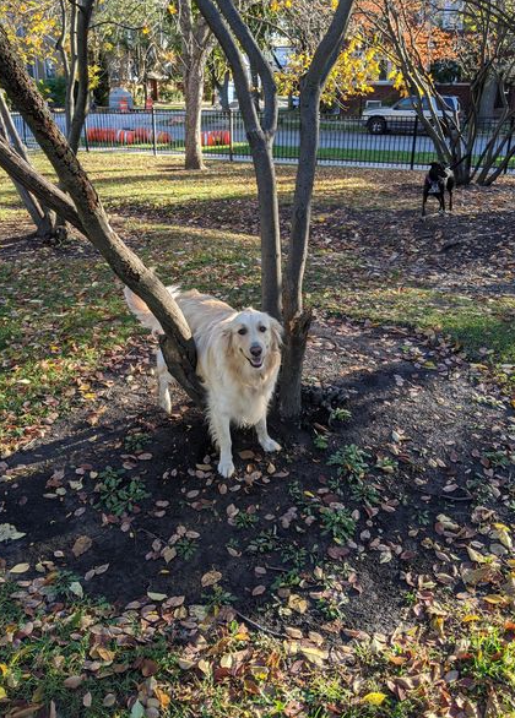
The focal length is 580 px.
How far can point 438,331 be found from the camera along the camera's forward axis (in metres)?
6.26

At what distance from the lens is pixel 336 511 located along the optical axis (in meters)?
3.83

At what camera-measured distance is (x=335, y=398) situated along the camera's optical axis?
4.78 m

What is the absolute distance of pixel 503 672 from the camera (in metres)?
2.82

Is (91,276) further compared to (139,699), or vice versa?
(91,276)

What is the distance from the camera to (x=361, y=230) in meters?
10.6

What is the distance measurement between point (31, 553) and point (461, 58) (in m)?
17.3

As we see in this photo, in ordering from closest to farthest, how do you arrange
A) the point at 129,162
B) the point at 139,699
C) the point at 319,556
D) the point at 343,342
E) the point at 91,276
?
the point at 139,699
the point at 319,556
the point at 343,342
the point at 91,276
the point at 129,162

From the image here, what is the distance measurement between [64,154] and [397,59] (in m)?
12.8

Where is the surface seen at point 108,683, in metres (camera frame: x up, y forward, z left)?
(-1.54, 2.80, 0.71)

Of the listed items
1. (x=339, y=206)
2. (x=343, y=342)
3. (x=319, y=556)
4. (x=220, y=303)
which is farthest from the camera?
(x=339, y=206)

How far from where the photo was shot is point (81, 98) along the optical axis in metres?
8.29

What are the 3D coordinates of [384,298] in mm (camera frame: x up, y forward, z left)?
(768, 7290, -1603)

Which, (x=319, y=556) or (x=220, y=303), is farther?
(x=220, y=303)

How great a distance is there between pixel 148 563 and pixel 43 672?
0.81 metres

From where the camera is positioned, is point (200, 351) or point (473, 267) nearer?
point (200, 351)

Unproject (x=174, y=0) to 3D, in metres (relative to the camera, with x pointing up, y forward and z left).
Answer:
(7.35, 11.72, 1.70)

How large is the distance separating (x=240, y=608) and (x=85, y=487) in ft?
4.78

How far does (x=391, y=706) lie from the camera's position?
8.85 ft

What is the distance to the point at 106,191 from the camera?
569 inches

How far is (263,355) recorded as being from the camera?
3705mm

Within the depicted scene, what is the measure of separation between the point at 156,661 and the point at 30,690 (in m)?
0.59

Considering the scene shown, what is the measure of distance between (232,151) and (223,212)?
31.2 feet
